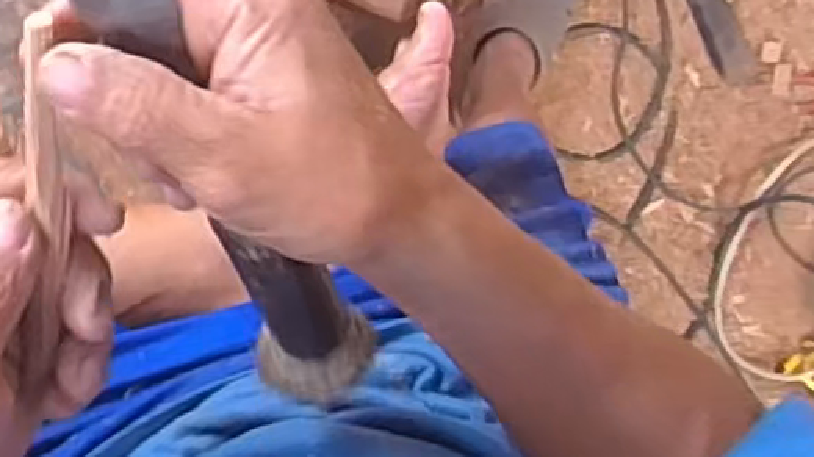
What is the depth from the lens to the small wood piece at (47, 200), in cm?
32.9
